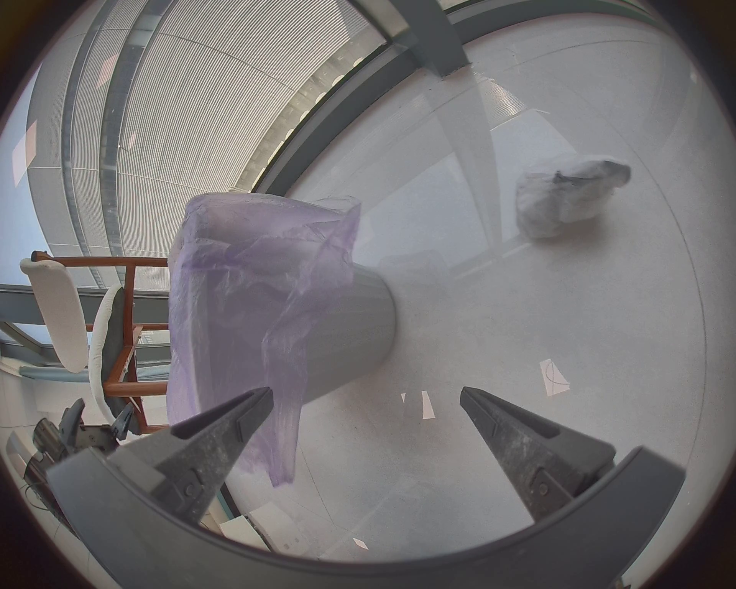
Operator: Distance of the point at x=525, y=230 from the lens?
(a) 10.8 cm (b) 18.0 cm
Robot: b
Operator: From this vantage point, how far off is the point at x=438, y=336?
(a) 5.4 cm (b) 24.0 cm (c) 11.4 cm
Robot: b
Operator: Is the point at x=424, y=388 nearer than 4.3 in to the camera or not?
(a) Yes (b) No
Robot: b
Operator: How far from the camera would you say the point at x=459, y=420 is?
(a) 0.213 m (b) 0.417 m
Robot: a
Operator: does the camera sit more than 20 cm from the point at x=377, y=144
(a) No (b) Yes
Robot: b
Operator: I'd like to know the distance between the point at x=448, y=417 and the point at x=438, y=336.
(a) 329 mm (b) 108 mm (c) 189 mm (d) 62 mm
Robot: b
